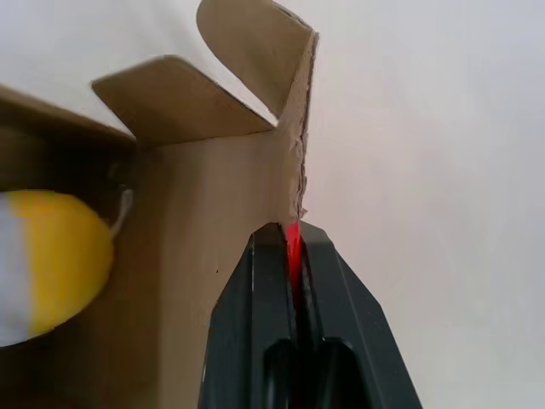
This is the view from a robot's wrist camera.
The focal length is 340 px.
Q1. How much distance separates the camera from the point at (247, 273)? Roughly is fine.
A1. 0.07 metres

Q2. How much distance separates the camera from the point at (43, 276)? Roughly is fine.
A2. 0.12 metres

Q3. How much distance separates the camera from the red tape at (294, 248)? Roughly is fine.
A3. 0.07 metres

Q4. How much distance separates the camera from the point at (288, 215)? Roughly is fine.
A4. 0.08 metres

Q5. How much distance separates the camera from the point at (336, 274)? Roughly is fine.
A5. 0.07 metres

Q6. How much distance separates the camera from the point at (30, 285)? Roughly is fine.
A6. 0.12 metres

